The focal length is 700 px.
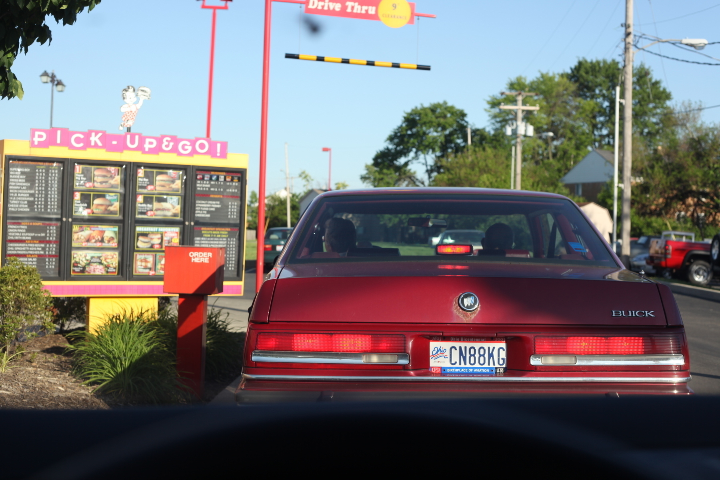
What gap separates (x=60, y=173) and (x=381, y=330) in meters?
6.82

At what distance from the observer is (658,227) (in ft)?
138

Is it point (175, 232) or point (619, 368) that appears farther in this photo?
point (175, 232)

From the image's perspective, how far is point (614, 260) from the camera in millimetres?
3527

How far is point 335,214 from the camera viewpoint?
389 centimetres

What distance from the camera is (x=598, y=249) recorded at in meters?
3.62

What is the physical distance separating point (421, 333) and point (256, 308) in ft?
2.24

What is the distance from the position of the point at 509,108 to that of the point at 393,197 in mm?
35576

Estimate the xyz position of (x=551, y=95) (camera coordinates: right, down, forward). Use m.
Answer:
(21.91, -16.60, 79.94)

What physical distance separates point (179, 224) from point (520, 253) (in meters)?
6.19

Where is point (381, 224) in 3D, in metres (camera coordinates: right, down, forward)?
(0.12, -0.09, 4.02)

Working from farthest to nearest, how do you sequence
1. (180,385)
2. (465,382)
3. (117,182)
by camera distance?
(117,182)
(180,385)
(465,382)

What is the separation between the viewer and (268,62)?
11.6 m

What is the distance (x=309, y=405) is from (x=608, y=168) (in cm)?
7314

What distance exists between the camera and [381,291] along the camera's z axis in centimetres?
284

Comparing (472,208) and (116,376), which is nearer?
(472,208)

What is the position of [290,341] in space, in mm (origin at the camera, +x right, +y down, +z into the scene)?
(-283, 412, 2828)

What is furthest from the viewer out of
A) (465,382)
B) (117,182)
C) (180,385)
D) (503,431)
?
(117,182)

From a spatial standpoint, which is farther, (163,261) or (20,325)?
(163,261)

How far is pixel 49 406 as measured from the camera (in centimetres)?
505

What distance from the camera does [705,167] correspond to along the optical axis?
37875mm

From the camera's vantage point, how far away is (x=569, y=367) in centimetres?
281

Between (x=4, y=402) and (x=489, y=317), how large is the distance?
367 cm
